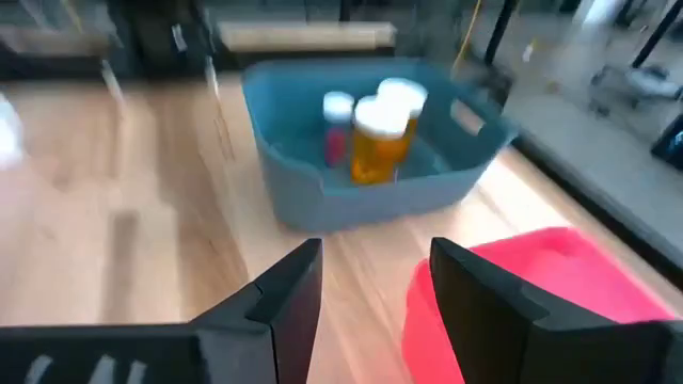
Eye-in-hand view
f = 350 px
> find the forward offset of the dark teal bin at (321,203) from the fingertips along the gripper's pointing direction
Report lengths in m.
roughly 0.128 m
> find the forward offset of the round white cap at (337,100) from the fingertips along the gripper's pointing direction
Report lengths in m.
roughly 0.219 m
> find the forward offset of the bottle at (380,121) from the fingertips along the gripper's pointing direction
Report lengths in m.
roughly 0.197 m
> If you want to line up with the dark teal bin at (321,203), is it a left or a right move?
left
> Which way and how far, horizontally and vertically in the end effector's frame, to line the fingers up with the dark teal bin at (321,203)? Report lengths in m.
0.030 m to the left; 0.036 m down
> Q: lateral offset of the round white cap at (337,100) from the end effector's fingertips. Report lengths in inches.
0.8 in to the left
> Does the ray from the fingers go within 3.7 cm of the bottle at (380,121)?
yes
